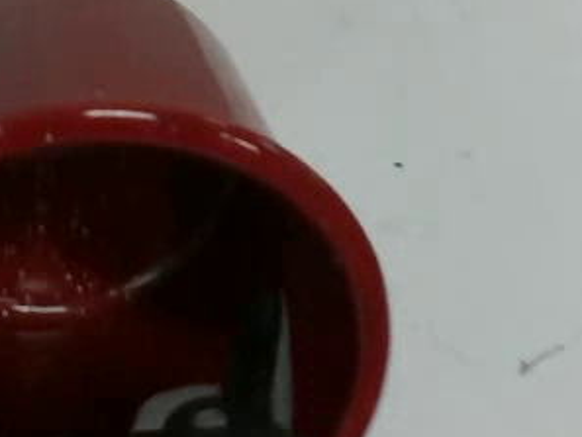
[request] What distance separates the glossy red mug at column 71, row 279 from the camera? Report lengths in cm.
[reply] approx. 26.9 centimeters
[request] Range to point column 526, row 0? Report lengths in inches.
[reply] approx. 21.3 inches
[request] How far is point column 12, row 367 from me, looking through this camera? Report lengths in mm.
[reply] approx. 259 millimeters
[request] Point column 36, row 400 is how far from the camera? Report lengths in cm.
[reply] approx. 25.6 centimeters
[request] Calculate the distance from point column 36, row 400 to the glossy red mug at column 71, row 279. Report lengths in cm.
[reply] approx. 2.8 centimeters
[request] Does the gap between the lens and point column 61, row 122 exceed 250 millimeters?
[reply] no
